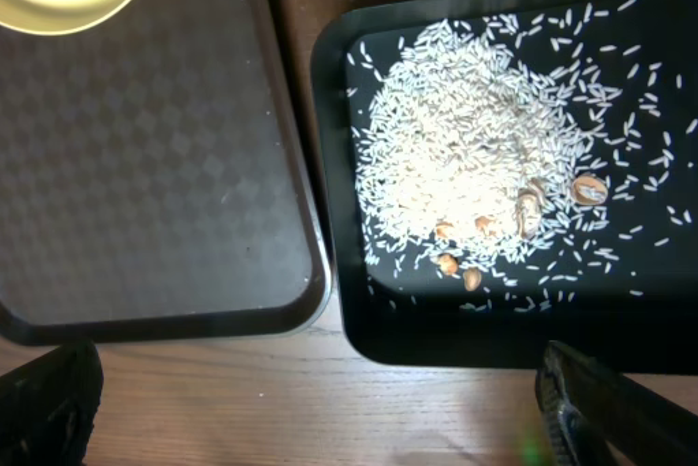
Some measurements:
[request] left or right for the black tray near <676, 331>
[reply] right
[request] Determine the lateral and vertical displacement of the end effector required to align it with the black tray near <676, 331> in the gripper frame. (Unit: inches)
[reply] The gripper should go 7.8 inches to the right and 3.3 inches down.
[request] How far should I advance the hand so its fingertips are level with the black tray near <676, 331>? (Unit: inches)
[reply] 4.8 inches along the approach axis.
